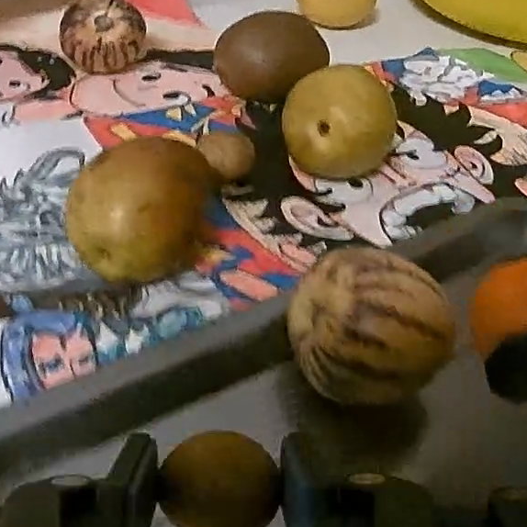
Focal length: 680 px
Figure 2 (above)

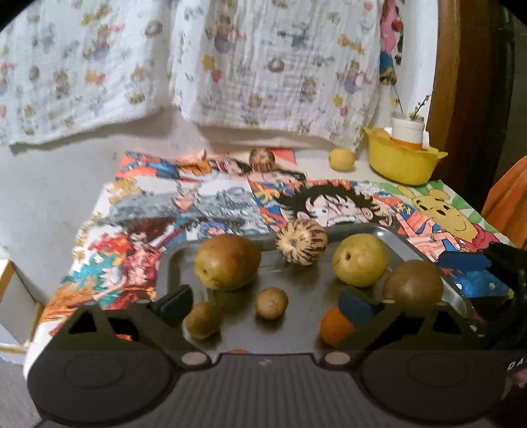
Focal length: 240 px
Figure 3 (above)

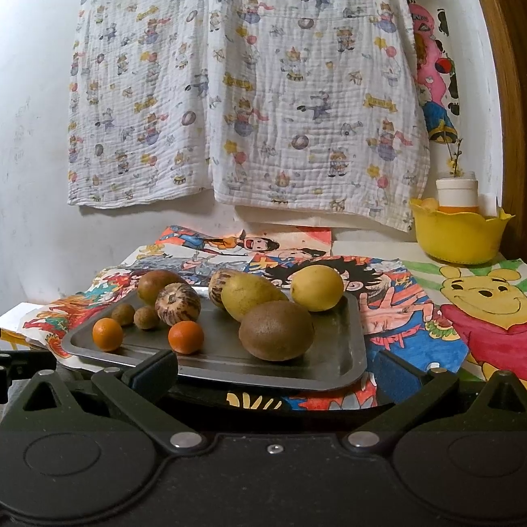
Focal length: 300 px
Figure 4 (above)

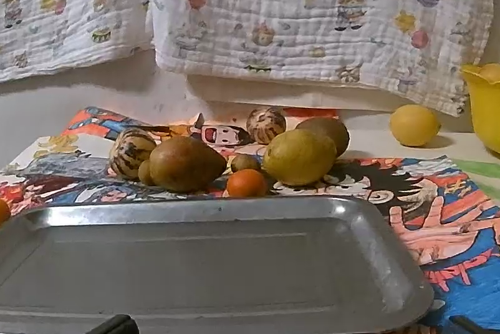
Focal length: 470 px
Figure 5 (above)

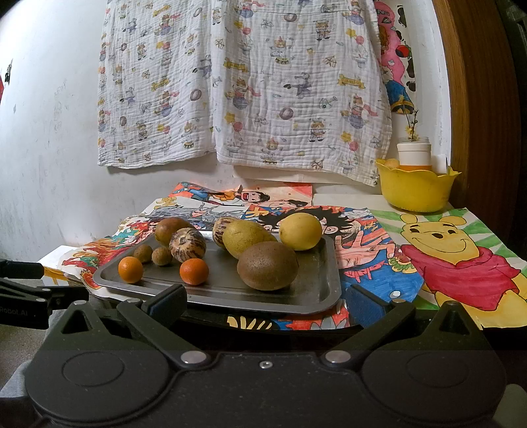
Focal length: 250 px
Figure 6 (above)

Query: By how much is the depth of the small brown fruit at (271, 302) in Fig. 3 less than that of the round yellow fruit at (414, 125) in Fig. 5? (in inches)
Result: 14.9 inches.
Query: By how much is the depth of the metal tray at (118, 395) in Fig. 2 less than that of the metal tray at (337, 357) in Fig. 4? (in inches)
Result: 1.9 inches.
